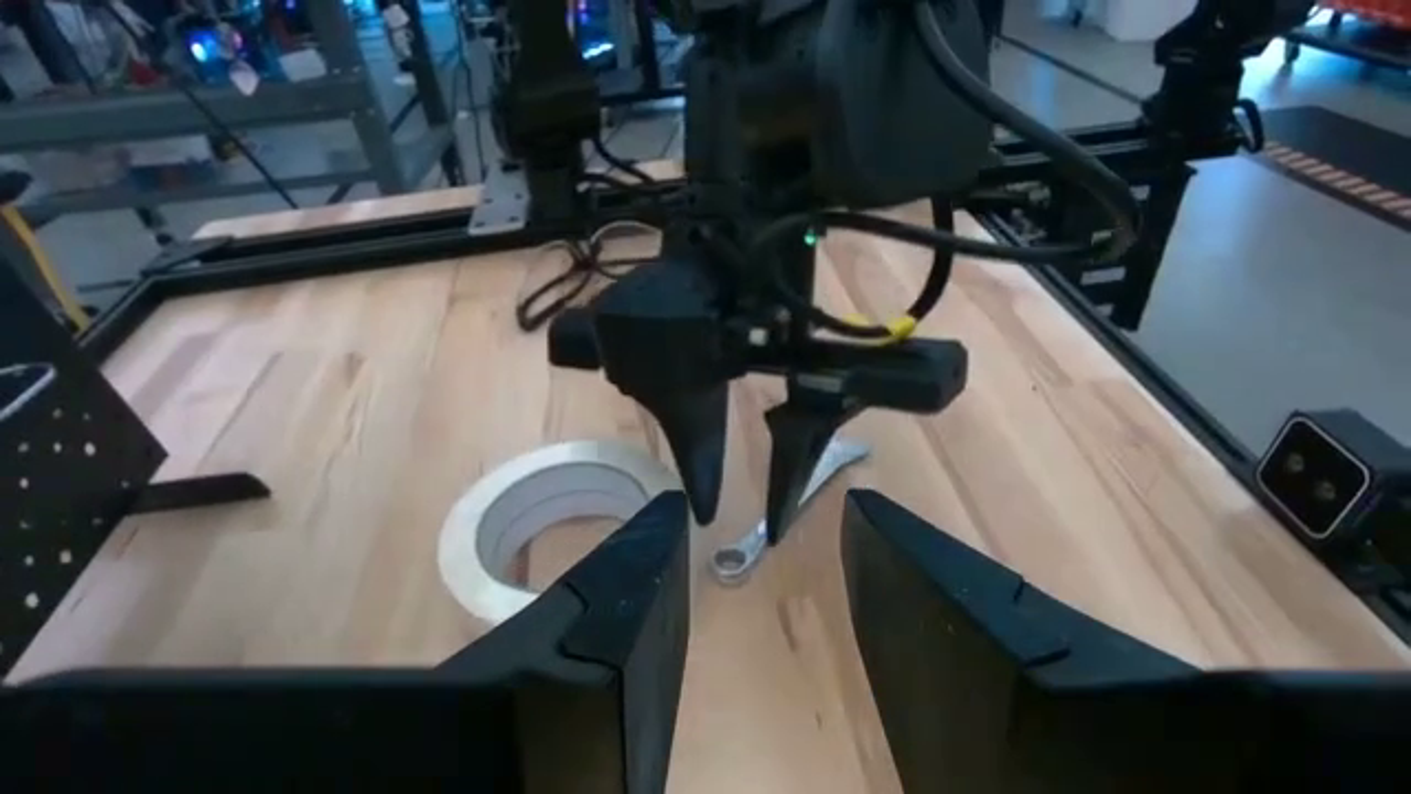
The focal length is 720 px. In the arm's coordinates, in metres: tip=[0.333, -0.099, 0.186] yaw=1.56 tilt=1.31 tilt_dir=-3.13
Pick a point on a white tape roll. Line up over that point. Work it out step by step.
White tape roll: at (580, 477)
Spot straight below the gripper: below the image
Offset right in the image ≈ -0.091 m
Offset up in the image ≈ 0.198 m
Image right, in the arm's axes = (cos(yaw), sin(yaw)) = (cos(1.56), sin(1.56)) = (0.011, 1.000)
Image up, in the arm's axes = (-sin(yaw), cos(yaw)) = (-1.000, 0.011)
Move = offset right × image right + offset up × image up = -0.091 × (0.011, 1.000) + 0.198 × (-1.000, 0.011) = (-0.199, -0.089) m
Goal = tip + move = (0.333, -0.099) + (-0.199, -0.089) = (0.134, -0.188) m
Distance to move = √((-0.199)² + (-0.089)²) = 0.218 m
Lined up before moving (within 0.02 m)? 0.218 ≥ 0.02, so no
